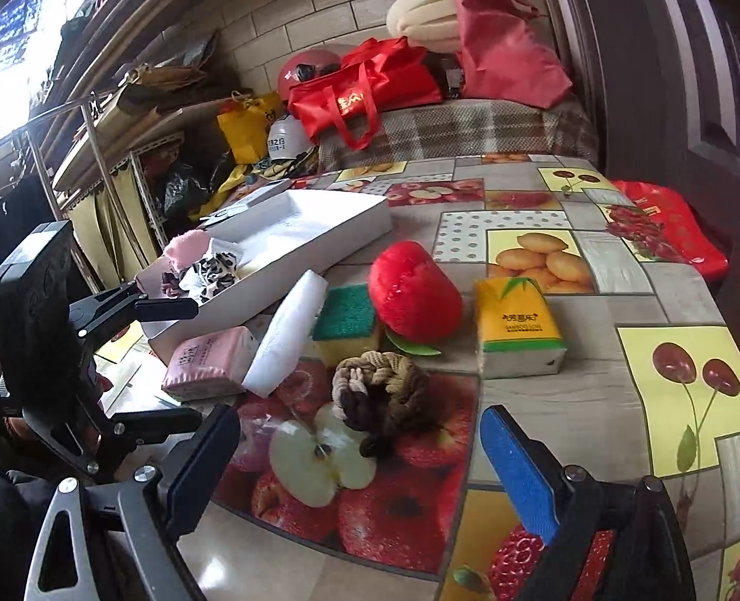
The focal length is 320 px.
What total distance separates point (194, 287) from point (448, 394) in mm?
298

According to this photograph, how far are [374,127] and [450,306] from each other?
0.658m

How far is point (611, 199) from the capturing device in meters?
0.334

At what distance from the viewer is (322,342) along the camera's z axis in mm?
202

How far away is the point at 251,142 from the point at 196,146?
39.3cm

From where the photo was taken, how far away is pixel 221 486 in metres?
0.150

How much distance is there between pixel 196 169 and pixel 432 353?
1226 mm

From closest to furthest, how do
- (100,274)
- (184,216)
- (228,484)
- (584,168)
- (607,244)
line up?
(228,484)
(607,244)
(584,168)
(184,216)
(100,274)

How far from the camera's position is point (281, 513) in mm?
133

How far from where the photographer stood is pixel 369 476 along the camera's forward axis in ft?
0.471

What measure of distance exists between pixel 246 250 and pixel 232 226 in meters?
0.077

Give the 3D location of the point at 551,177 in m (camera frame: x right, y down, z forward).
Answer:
(0.299, -0.206, 0.431)

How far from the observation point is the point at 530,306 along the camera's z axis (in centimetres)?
18.2

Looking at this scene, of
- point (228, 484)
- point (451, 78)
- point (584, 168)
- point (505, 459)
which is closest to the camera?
point (505, 459)

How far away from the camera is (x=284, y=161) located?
3.116ft

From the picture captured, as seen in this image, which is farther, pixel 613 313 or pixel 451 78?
pixel 451 78

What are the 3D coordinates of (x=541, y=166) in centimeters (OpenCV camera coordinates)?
(31.5, -24.9, 48.0)

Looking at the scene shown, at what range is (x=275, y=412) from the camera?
0.190 metres

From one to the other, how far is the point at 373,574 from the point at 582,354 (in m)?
0.177

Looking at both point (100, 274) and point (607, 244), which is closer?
point (607, 244)

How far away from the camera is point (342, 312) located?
0.708ft

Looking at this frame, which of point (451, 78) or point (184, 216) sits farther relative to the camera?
point (184, 216)

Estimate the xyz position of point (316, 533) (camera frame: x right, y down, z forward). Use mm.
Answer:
(-25, 113, 122)
